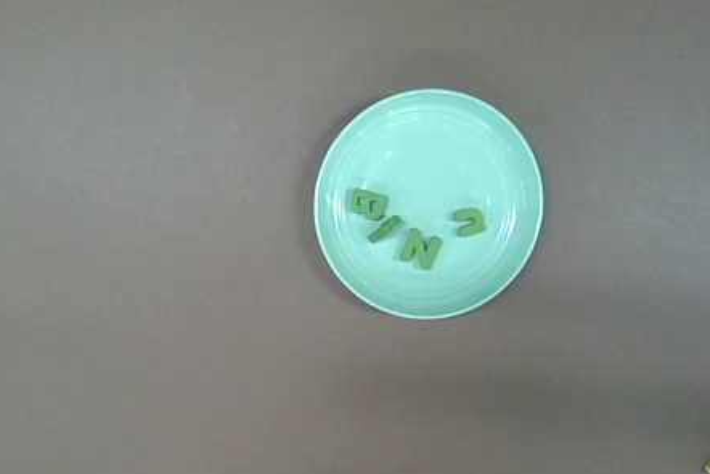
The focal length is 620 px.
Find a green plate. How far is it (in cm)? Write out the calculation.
Position in the image: (432, 153)
Edge pixels: (428, 90), (428, 318)
Size in pixels = 318 - 90 = 228 px
Physical size ≈ 19.9 cm
Distance = focal length × physical size / size in pixels = 620 × 19.9 / 228 = 54.1 cm
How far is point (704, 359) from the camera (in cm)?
58.1
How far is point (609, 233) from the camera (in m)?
0.566
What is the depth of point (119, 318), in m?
0.604
